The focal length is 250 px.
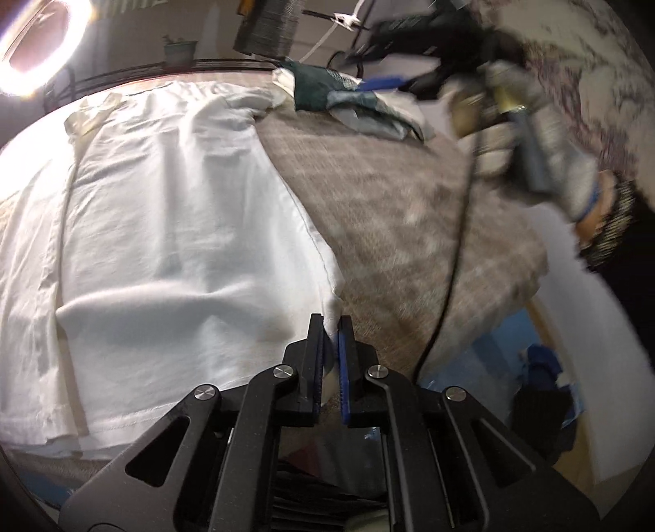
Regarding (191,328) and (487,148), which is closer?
(191,328)

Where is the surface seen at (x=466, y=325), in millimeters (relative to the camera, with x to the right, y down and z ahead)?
(113, 54, 183)

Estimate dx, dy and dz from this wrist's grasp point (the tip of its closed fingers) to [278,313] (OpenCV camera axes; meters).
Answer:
(-0.027, -0.006, 0.004)

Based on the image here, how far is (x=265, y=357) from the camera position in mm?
118

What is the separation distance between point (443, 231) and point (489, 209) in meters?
0.186

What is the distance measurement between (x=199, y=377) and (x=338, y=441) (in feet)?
1.237

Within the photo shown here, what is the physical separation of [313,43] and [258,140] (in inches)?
57.95

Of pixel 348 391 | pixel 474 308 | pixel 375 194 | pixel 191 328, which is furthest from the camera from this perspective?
pixel 375 194

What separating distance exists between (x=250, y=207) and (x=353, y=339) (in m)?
0.127

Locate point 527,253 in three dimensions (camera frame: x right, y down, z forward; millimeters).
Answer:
(326, -11, 324)

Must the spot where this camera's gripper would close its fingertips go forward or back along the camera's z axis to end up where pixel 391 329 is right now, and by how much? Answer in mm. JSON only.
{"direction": "forward", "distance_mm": 29}

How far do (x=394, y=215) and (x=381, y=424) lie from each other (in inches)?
8.07

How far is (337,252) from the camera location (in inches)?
7.33

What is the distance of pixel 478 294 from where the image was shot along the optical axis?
21.1 centimetres

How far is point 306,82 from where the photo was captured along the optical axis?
32.8cm

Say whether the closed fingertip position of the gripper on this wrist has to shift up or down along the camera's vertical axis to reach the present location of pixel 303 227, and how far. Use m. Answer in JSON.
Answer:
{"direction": "up", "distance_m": 0.057}

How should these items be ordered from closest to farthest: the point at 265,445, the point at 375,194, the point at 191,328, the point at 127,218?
the point at 265,445 → the point at 191,328 → the point at 127,218 → the point at 375,194

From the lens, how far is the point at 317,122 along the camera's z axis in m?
0.334

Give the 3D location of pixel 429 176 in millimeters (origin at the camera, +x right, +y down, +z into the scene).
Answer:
(146, -120, 335)

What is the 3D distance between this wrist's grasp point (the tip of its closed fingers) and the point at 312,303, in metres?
0.016

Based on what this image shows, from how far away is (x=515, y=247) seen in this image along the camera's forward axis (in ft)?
1.026

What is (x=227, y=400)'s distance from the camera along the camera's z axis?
0.217 ft

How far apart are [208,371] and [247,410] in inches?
2.35

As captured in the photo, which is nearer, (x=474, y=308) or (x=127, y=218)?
(x=127, y=218)

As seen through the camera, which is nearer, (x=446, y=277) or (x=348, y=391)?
(x=348, y=391)

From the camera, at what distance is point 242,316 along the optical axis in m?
0.126

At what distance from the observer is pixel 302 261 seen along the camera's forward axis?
0.155 meters
